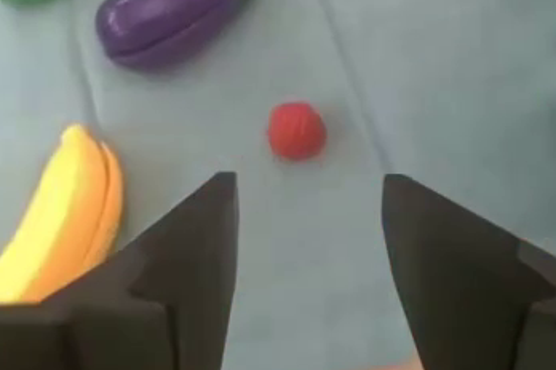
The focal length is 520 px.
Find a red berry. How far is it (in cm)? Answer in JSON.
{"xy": [297, 134], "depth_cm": 19.9}
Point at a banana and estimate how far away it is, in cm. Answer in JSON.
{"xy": [59, 244], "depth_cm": 19.2}
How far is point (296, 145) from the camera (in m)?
0.201
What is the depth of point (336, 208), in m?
0.205
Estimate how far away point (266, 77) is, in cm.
22.3
